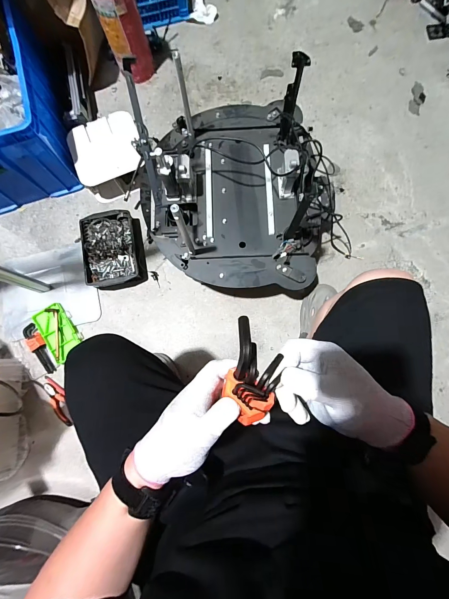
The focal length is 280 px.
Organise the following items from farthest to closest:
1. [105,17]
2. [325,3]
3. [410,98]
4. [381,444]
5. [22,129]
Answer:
[325,3] → [410,98] → [105,17] → [22,129] → [381,444]

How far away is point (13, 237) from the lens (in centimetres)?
106.8

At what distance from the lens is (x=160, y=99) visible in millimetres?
1123

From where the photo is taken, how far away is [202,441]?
280 millimetres

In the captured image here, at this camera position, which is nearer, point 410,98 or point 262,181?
point 262,181

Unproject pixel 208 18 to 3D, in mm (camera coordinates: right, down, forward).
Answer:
(-65, -1159, 1167)

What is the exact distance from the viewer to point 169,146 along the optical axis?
904 mm

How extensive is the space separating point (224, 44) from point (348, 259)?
1019mm

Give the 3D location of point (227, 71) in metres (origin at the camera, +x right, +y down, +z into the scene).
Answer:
(0.013, -0.916, 1.136)

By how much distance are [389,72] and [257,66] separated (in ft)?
1.662

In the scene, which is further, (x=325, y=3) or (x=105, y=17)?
(x=325, y=3)

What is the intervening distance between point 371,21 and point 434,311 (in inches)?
45.39

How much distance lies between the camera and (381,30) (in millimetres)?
1109

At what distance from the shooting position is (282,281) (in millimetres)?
798

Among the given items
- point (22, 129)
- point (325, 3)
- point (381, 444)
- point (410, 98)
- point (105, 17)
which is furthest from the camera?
point (325, 3)

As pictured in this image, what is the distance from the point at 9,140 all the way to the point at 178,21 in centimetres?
87.1

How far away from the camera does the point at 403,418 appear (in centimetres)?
28.0

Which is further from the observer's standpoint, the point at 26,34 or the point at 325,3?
the point at 325,3

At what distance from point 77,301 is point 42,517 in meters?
0.628

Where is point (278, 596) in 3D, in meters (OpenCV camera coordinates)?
(0.045, 0.247, 0.235)

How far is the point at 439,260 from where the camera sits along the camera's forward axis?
0.948 metres

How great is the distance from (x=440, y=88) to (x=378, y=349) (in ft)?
3.869

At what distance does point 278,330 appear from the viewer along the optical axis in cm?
94.1
